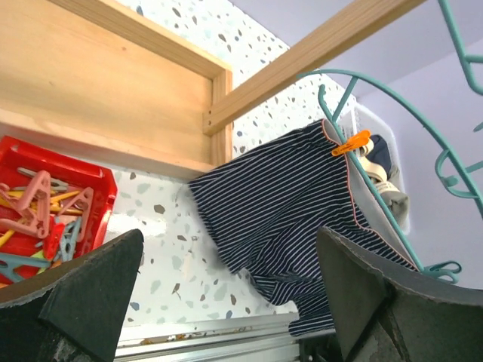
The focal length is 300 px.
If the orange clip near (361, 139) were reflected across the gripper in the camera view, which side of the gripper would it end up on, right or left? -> left
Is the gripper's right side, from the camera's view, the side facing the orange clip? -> yes
